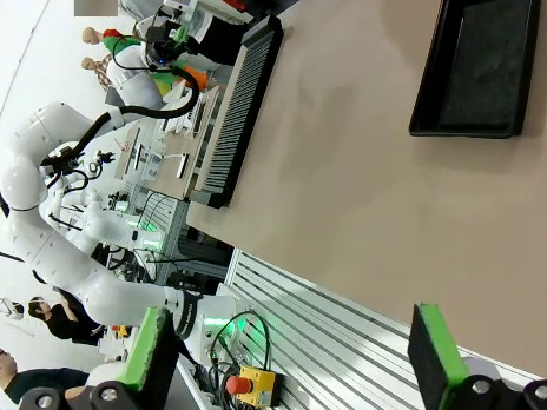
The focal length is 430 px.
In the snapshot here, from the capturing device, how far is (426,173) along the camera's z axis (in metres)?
0.440

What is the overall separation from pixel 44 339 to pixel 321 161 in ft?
18.271

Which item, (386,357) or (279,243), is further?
(279,243)

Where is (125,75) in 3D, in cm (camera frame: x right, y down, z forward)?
(-36.3, -31.4, 96.5)

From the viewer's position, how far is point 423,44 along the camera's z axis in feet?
1.632

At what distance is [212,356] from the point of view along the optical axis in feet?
3.353

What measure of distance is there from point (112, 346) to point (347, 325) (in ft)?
6.710

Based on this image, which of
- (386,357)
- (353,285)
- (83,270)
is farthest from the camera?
(83,270)

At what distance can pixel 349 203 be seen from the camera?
1.826ft

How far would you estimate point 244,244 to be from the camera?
0.820 m

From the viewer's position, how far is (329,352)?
28.97 inches

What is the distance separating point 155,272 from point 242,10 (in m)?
3.135

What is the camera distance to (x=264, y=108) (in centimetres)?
93.1

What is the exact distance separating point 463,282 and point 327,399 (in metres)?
0.443

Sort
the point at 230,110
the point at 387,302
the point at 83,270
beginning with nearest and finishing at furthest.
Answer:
the point at 387,302, the point at 83,270, the point at 230,110

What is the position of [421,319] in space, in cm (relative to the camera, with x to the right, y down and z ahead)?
(4.4, 3.4, 11.8)

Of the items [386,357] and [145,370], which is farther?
[386,357]

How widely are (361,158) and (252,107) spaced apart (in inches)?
18.03

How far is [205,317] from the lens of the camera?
40.82 inches

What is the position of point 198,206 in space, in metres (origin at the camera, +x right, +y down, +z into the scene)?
(-0.208, 0.005, 1.171)

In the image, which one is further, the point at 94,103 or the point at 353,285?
the point at 94,103

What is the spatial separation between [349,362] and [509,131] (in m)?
0.493

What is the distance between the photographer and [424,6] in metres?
0.512
